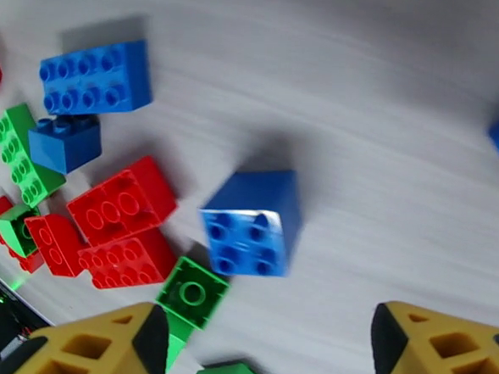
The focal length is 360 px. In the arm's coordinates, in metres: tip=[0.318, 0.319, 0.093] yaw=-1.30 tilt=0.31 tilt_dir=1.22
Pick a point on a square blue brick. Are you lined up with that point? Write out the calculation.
Square blue brick: pixel (252, 224)
Where the gripper would land: (325, 202)
Gap right in the image ~ -0.022 m
Gap up in the image ~ 0.008 m, ignoring height (the point only appears below the landing spot because of the viewpoint)
Image right, in the arm's axes = (cos(yaw), sin(yaw)) = (cos(-1.30), sin(-1.30)) = (0.267, -0.964)
Image up, in the arm's axes = (-sin(yaw), cos(yaw)) = (0.964, 0.267)
Move = gap right * image right + gap up * image up = -0.022 * (0.267, -0.964) + 0.008 * (0.964, 0.267) = (0.002, 0.023) m
New position = tip + move = (0.318, 0.319) + (0.002, 0.023) = (0.320, 0.342) m
Length of the move = sqrt(0.002**2 + 0.023**2) = 0.023 m
Lined up (within 0.02 m)? 0.023 >= 0.02, so no
